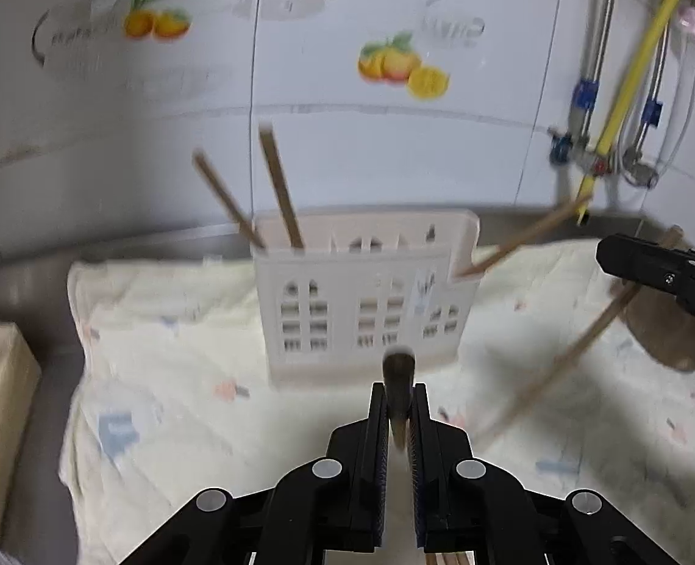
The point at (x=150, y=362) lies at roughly 0.33m from the camera.
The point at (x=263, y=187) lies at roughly 0.37m from the camera.
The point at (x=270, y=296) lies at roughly 0.28m from the camera.
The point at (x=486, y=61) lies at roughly 0.34m from the camera.
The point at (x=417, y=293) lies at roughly 0.30m from the camera.
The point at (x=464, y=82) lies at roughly 0.35m from the camera.
